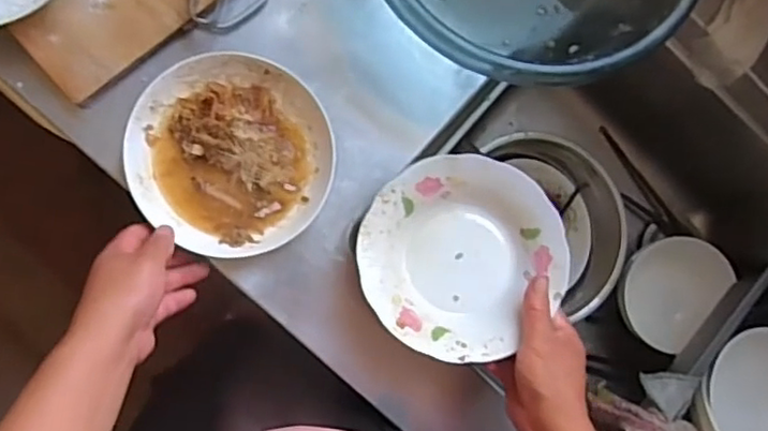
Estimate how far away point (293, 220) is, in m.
0.577
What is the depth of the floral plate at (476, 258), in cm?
59.0
